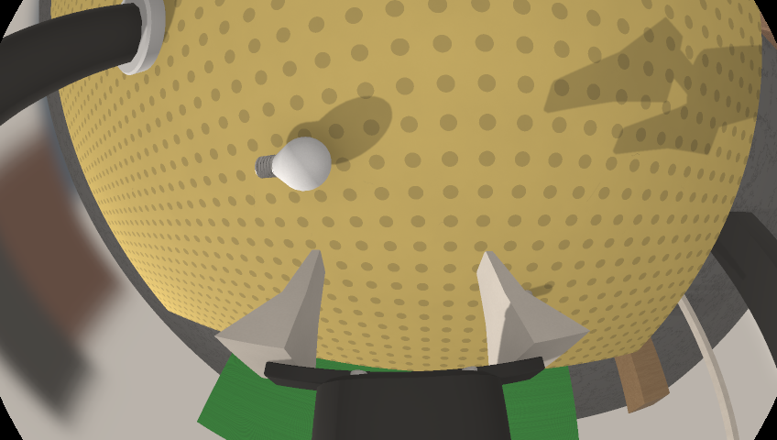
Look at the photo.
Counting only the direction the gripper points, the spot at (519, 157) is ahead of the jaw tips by 7 centimetres.
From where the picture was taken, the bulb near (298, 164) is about 16 centimetres away.
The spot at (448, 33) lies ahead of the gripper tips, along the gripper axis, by 8 centimetres.
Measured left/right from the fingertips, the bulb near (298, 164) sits 6 centimetres to the left.
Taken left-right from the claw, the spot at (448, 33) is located 3 centimetres to the right.
